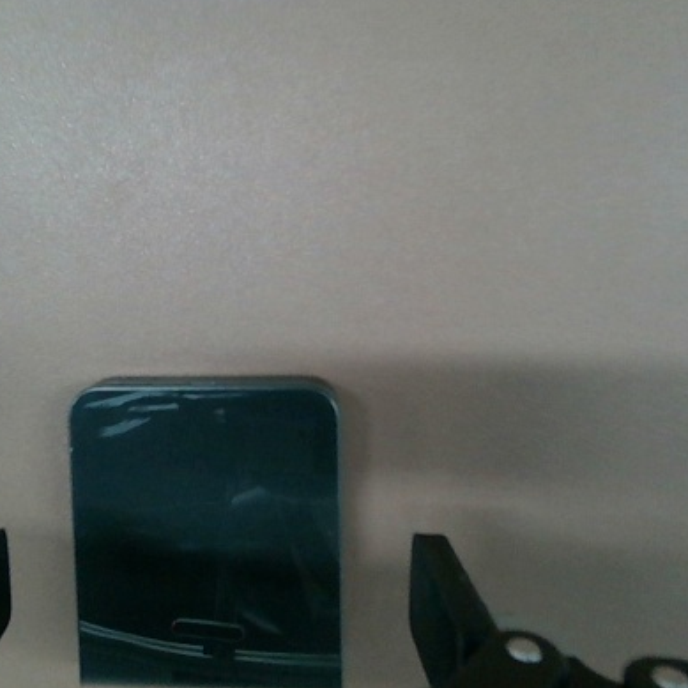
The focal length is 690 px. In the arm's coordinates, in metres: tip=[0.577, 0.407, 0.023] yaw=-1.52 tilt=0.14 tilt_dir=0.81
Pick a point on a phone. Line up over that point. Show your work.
Phone: pixel (204, 476)
Spot straight below the gripper: (224, 529)
Error right in the image: about -0.004 m
Error up in the image: about 0.013 m
Image right, in the arm's axes = (cos(yaw), sin(yaw)) = (cos(-1.52), sin(-1.52)) = (0.051, -0.999)
Image up, in the arm's axes = (-sin(yaw), cos(yaw)) = (0.999, 0.051)
Move = error right * image right + error up * image up = -0.004 * (0.051, -0.999) + 0.013 * (0.999, 0.051) = (0.013, 0.005) m
Target = tip + move = (0.577, 0.407) + (0.013, 0.005) = (0.590, 0.412) m
Distance to move = sqrt(0.013^2 + 0.005^2) = 0.014 m
Lined up before moving (within 0.02 m)? 0.014 < 0.02, so yes
